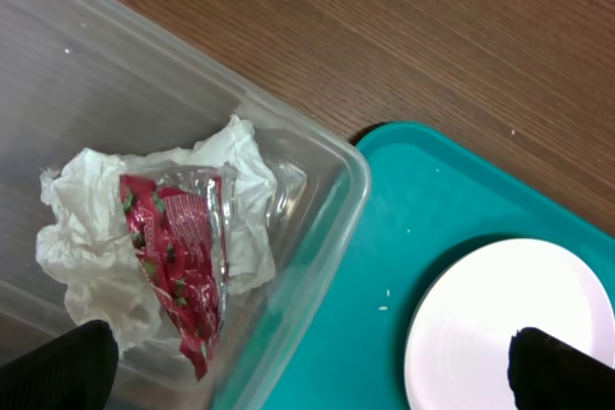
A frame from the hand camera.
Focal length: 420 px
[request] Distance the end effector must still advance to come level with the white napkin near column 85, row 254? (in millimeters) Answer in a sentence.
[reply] Projected onto the approach axis, the distance from the fingertips to the white napkin near column 85, row 254 comes to 135mm.
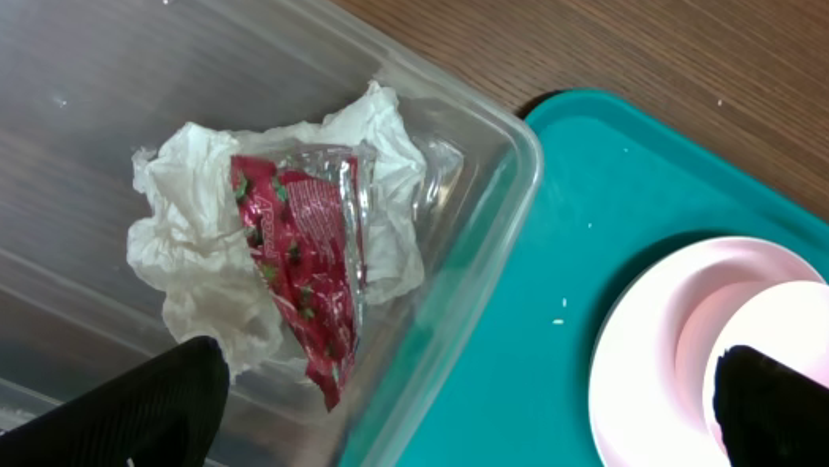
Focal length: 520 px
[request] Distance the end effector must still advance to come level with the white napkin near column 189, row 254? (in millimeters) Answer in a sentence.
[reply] Projected onto the approach axis, the distance from the fingertips to the white napkin near column 189, row 254 comes to 135mm.
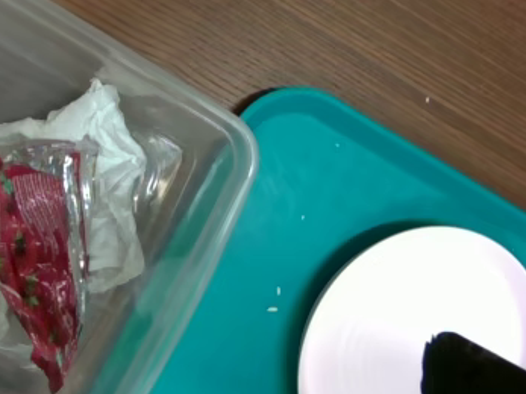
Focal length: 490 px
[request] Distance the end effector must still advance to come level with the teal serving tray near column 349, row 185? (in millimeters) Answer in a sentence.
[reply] Projected onto the approach axis, the distance from the fingertips to the teal serving tray near column 349, row 185 comes to 223mm.
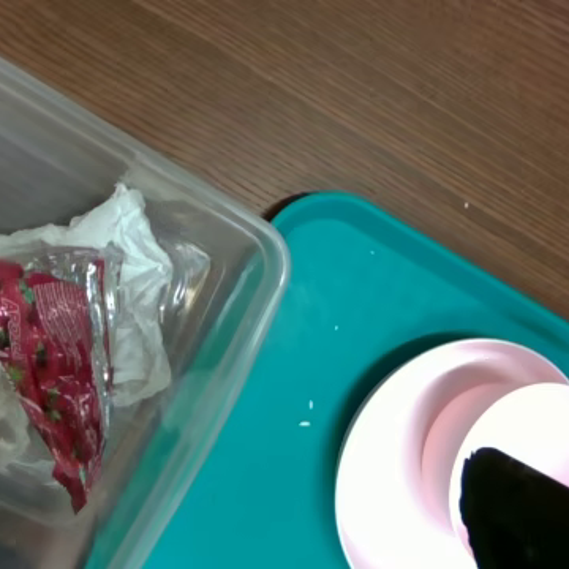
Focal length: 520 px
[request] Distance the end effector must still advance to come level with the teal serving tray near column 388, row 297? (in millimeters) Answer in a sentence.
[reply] Projected onto the approach axis, the distance from the fingertips to the teal serving tray near column 388, row 297 comes to 222mm.
